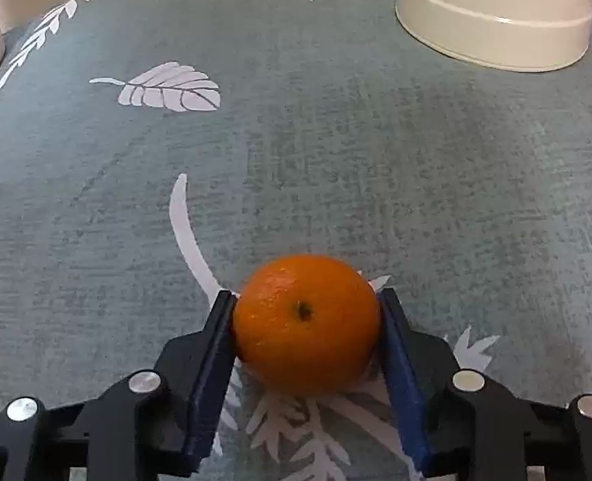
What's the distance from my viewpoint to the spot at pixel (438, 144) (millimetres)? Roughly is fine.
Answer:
160 millimetres
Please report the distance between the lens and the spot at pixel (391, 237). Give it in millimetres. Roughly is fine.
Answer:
140 millimetres
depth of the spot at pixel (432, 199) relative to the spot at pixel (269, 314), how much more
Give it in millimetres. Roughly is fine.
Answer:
44 millimetres
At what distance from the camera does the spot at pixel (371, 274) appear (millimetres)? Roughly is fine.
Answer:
134 millimetres
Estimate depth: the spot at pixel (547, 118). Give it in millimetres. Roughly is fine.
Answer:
158 millimetres
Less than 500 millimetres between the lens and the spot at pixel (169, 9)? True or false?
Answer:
True
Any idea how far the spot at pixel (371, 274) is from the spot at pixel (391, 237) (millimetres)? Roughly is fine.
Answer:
16 millimetres
